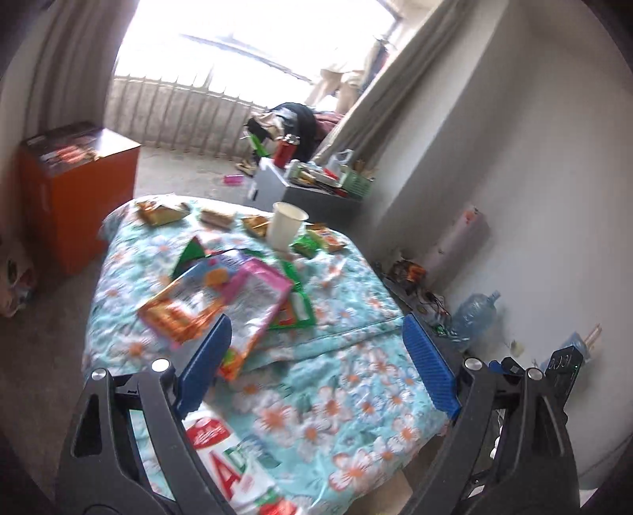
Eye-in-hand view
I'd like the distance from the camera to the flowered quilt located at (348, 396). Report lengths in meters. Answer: roughly 0.32 m
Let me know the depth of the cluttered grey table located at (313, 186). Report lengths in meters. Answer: roughly 1.24 m
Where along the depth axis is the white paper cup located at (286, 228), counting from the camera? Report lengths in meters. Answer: roughly 0.47 m
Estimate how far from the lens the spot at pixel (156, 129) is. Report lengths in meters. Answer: roughly 1.59 m
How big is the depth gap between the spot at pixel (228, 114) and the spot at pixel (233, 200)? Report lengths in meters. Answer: roughly 0.28 m
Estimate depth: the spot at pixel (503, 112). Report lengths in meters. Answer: roughly 1.27 m
